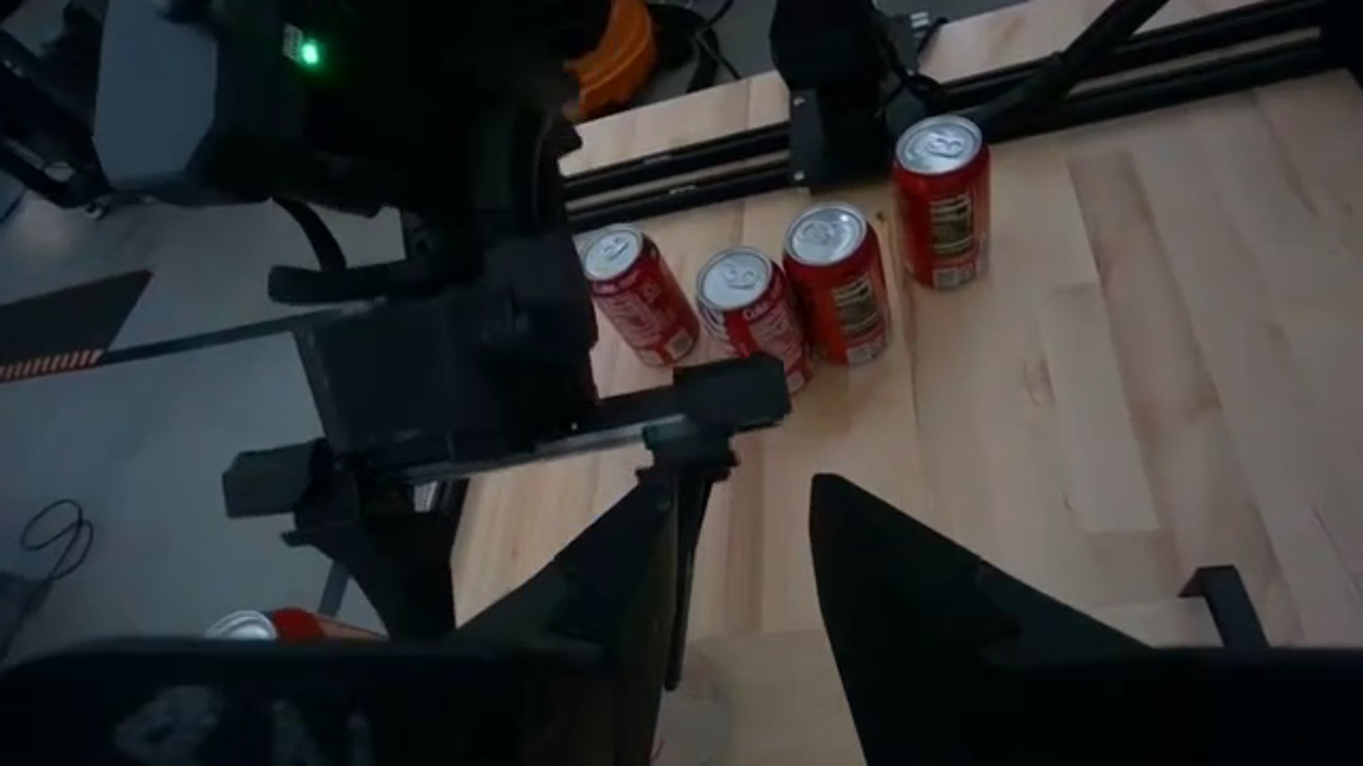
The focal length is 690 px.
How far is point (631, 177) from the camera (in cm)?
74.3
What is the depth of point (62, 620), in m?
2.010
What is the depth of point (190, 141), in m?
0.152
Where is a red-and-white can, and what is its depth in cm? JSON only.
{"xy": [940, 150], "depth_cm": 45.5}
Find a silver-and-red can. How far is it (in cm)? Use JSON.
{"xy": [746, 296], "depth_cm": 44.6}
